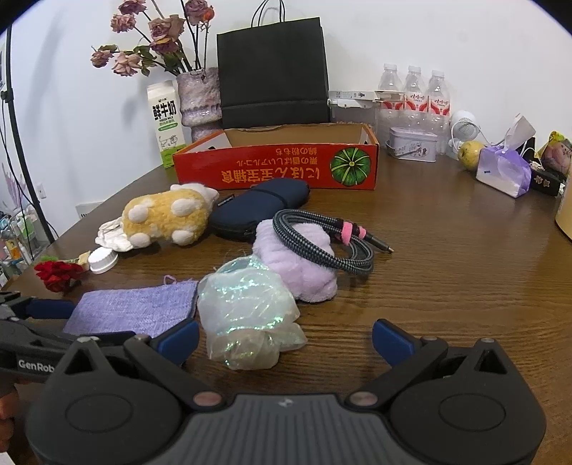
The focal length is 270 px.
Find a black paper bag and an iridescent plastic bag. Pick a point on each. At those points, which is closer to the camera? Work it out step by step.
Black paper bag: pixel (272, 70), depth ≈ 48.0 cm
Iridescent plastic bag: pixel (247, 309), depth ≈ 13.4 cm
Comparison: 13.4 < 48.0
Closer to the camera: iridescent plastic bag
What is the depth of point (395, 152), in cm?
51.2
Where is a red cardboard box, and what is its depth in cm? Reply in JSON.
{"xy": [336, 155], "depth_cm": 35.0}
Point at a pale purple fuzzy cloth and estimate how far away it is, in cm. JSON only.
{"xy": [312, 283], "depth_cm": 18.5}
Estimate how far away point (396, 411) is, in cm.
4.9
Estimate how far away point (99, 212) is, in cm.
43.4
